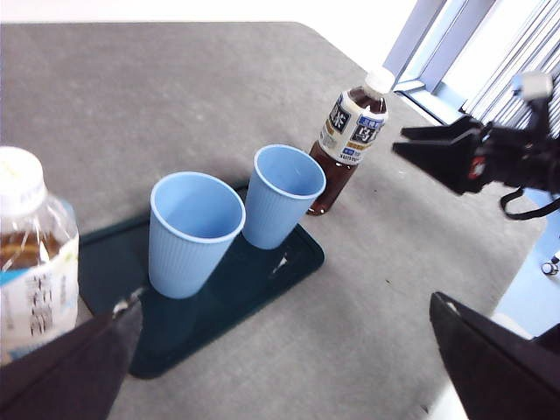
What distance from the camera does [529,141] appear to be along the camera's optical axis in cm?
40.6

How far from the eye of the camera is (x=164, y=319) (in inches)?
15.01

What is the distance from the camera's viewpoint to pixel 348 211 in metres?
0.61

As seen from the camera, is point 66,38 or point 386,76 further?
point 66,38

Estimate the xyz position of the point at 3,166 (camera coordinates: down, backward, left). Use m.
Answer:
(-0.020, -0.184, 0.130)

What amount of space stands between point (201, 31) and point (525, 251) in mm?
766

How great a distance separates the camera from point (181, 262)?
34.9cm

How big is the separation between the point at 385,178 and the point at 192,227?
1.374 feet

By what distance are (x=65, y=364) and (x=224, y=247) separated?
262 millimetres

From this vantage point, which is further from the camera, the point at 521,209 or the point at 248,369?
the point at 521,209

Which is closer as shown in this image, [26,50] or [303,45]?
[26,50]

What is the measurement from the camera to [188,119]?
0.61 m

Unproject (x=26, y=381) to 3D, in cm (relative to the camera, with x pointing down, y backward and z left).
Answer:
(3.3, -7.7, 5.0)

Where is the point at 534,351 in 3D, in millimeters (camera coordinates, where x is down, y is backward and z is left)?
(30, -85, -53)

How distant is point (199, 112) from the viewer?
639 millimetres

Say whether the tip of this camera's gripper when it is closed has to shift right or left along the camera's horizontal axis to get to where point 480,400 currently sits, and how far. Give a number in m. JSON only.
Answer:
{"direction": "right", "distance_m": 0.045}

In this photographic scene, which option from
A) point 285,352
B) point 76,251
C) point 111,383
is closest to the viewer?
point 111,383

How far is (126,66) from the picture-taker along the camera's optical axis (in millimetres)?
644

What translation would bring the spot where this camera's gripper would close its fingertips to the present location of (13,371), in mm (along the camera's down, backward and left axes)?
(3, 42, 57)

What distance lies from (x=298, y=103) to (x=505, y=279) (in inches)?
18.90

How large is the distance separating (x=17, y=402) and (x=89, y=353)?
0.070 ft

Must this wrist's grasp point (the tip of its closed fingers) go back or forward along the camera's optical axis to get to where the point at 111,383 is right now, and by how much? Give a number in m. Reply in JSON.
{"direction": "back", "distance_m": 0.018}

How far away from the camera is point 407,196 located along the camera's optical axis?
0.70 metres

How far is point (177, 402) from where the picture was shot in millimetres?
340

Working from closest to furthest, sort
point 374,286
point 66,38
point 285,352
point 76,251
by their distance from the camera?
point 76,251, point 285,352, point 374,286, point 66,38

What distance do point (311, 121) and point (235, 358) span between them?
49.6cm

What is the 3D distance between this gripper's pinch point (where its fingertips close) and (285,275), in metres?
0.35
